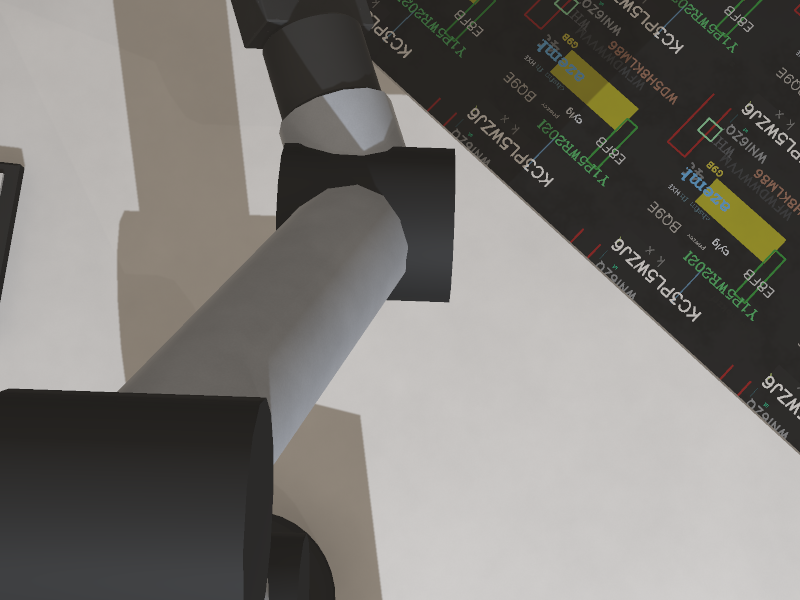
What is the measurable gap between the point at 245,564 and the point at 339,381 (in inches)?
17.61

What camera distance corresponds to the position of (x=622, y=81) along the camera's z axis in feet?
5.71

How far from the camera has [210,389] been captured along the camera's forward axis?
47.8 cm

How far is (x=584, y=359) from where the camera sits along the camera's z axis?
0.87m

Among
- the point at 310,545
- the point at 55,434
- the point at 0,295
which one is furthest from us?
the point at 0,295

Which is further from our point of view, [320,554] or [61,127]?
[61,127]

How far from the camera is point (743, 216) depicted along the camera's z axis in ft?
5.58

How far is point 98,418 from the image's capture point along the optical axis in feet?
1.42

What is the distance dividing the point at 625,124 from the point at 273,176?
37.15 inches

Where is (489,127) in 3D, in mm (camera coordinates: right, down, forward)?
(126, -244, 1726)

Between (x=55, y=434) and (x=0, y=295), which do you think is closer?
(x=55, y=434)

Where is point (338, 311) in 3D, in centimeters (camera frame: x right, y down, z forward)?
(-2.9, 0.5, 57.6)

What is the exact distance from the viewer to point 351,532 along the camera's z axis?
0.84 meters

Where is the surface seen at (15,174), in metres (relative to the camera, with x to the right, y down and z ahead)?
(-0.276, -0.090, 0.878)

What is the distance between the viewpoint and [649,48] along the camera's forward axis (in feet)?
5.74

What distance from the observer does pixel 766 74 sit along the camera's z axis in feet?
5.71

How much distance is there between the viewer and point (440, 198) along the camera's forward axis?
2.205ft

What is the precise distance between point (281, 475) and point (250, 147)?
0.788ft

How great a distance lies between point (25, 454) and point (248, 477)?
0.254 ft

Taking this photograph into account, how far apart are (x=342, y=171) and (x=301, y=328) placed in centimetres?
16.1

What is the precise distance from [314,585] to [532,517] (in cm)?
15.8

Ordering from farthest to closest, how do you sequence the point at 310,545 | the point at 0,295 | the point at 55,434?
the point at 0,295 → the point at 310,545 → the point at 55,434

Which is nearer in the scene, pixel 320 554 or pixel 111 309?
pixel 320 554
